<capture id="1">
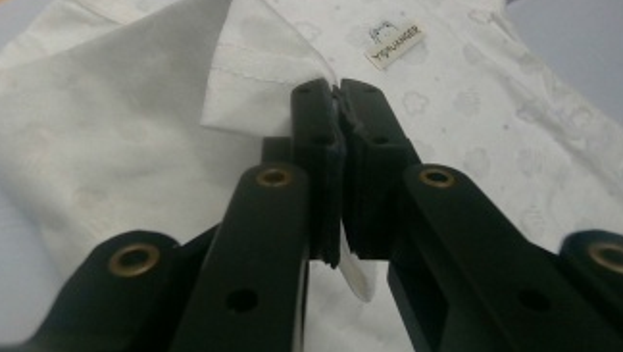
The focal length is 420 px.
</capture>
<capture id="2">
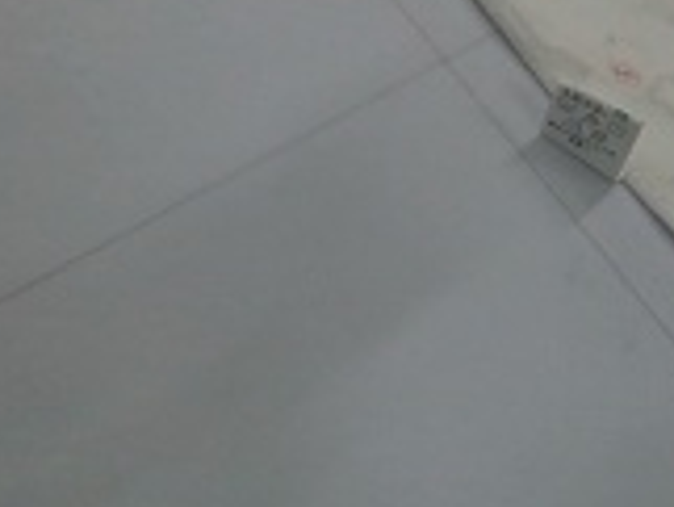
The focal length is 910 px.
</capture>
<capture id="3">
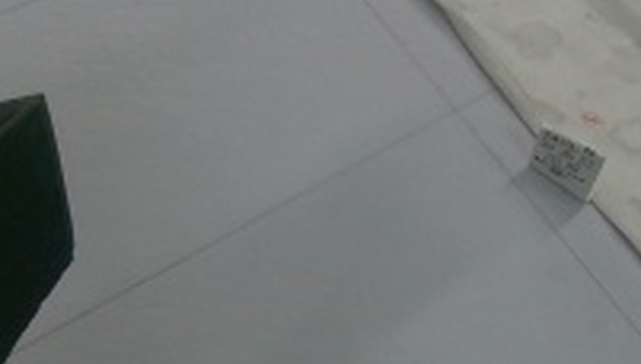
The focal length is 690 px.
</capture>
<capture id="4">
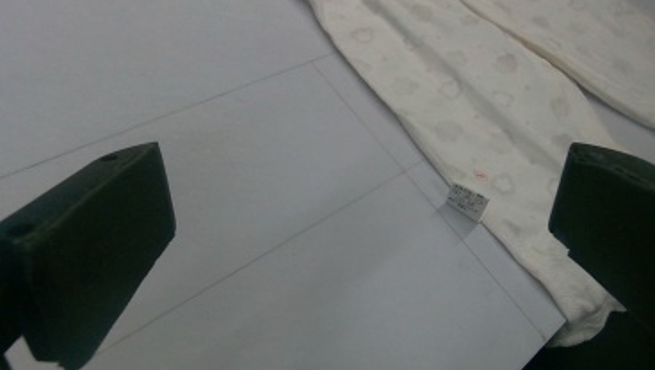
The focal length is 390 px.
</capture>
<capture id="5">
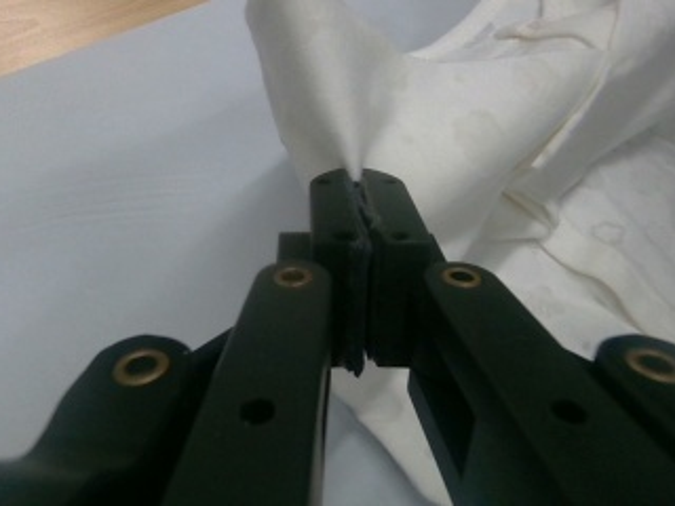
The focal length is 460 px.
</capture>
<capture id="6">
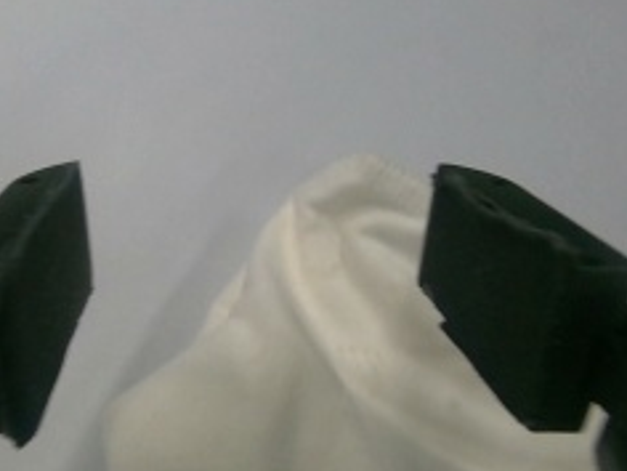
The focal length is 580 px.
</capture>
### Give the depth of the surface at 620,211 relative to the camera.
205 mm

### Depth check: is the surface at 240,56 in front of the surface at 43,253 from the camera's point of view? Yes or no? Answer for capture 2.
no

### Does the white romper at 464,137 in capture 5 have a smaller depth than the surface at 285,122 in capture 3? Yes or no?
yes

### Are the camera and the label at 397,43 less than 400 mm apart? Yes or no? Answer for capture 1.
yes

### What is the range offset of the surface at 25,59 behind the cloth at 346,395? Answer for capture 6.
34 mm

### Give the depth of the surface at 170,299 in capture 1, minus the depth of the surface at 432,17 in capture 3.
-168 mm

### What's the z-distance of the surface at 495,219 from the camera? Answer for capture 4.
203 mm

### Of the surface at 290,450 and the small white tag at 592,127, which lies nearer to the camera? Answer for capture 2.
the surface at 290,450

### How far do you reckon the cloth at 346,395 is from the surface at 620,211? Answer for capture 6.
117 mm

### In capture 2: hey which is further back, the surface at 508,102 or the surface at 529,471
the surface at 508,102

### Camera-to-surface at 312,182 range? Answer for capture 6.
180 mm

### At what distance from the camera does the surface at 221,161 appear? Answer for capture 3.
192 mm

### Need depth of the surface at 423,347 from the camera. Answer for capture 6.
153 mm

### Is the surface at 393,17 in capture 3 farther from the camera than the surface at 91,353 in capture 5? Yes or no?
yes

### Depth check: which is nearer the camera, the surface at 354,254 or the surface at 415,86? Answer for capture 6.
the surface at 354,254

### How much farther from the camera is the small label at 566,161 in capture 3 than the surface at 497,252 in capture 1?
132 mm

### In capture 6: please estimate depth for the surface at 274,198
177 mm

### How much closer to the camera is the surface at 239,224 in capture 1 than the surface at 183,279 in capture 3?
106 mm

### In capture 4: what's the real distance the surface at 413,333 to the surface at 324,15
205 mm

